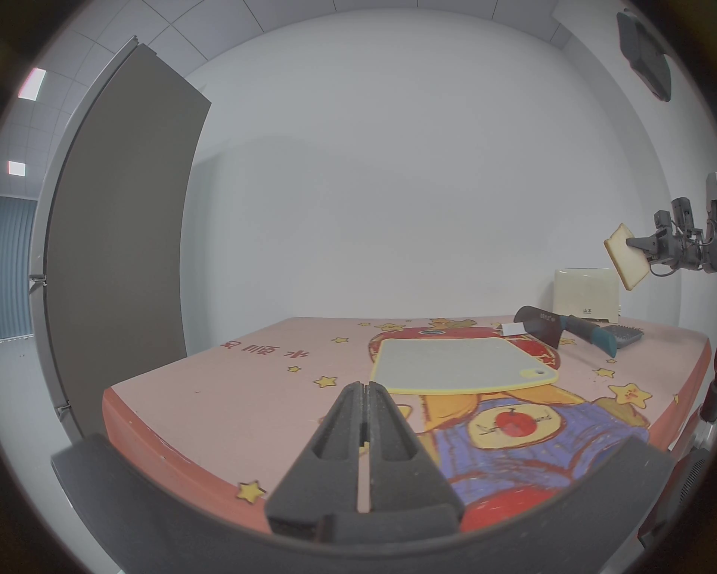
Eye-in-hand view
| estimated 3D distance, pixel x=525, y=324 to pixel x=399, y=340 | 30.2 centimetres |
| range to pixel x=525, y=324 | 35.8 centimetres |
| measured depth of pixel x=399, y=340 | 39.8 centimetres |
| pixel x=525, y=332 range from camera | 35.2 centimetres |
